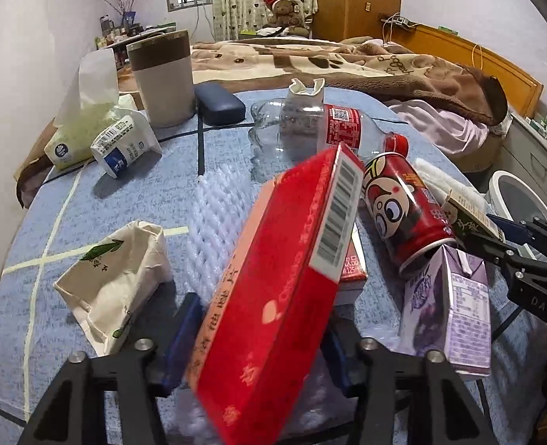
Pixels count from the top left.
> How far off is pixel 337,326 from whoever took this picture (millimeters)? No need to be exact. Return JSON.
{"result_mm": 88}
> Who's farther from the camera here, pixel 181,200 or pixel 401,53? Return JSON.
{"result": "pixel 401,53"}
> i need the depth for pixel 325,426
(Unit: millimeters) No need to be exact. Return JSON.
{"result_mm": 88}
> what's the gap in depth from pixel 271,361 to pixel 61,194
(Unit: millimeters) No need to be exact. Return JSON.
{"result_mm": 138}
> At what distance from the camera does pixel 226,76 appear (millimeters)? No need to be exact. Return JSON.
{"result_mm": 594}
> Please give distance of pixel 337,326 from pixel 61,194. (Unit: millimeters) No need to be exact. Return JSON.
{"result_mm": 314}
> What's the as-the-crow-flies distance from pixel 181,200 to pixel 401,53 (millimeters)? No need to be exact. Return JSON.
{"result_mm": 1233}
